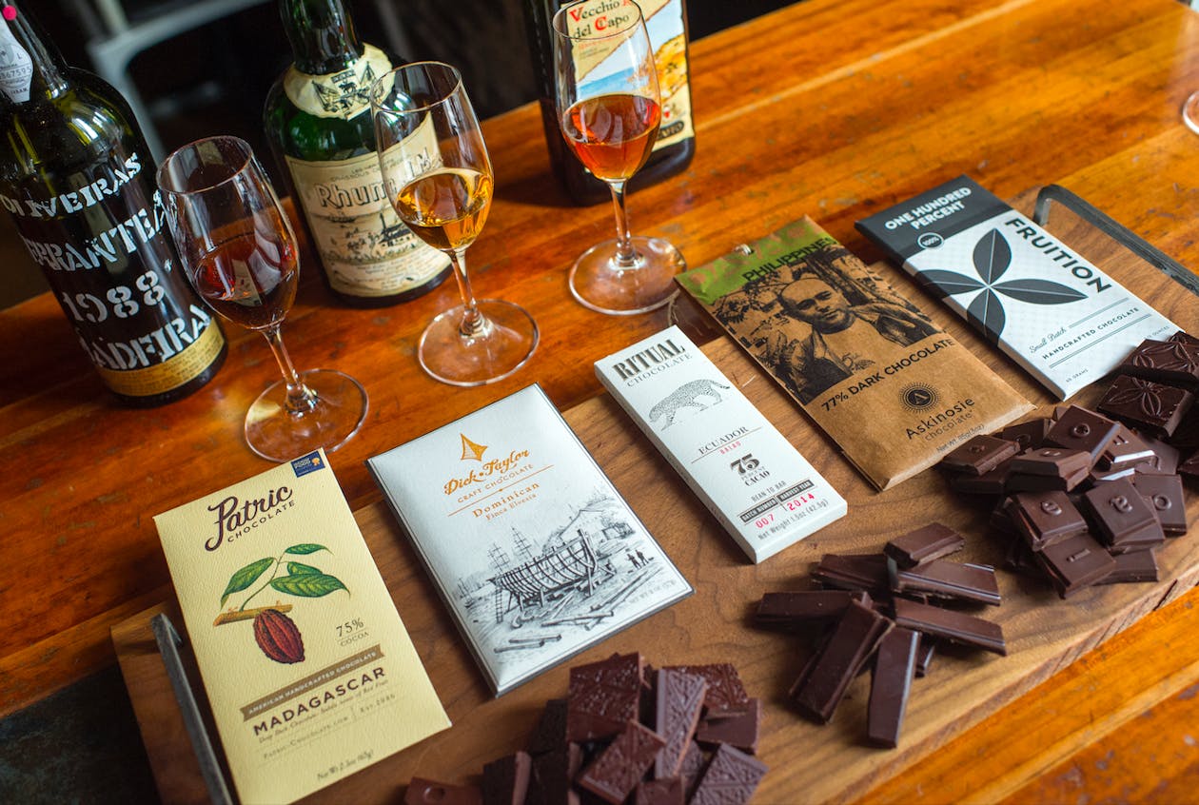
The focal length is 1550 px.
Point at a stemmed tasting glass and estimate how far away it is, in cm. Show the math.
Location: (254, 288)
Edge pixels: (194, 142), (319, 446)
Size in the image = √((319 - 194)² + (446 - 142)²) = 329 px
True size ≈ 15.2 cm
Distance = focal length · true size / size in the image = 1550 · 15.2 / 329 = 71.6 cm
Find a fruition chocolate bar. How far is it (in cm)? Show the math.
Location: (1015, 284)
Edge pixels: (889, 207), (1129, 352)
Size in the image = √((1129 - 889)² + (352 - 207)²) = 280 px
True size ≈ 14.0 cm
Distance = focal length · true size / size in the image = 1550 · 14.0 / 280 = 77.5 cm
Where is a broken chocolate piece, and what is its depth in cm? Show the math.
Location: (838, 661)
Edge pixels: (805, 713), (897, 601)
Size in the image = √((897 - 805)² + (713 - 601)²) = 145 px
True size ≈ 5.9 cm
Distance = focal length · true size / size in the image = 1550 · 5.9 / 145 = 63.1 cm
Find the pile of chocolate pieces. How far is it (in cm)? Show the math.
Location: (885, 621)
Edge pixels: (789, 694), (988, 566)
Size in the image = √((988 - 789)² + (694 - 566)²) = 237 px
True size ≈ 9.8 cm
Distance = focal length · true size / size in the image = 1550 · 9.8 / 237 = 64.1 cm
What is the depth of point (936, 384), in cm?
73.4
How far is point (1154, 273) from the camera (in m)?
0.781
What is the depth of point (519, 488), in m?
0.715
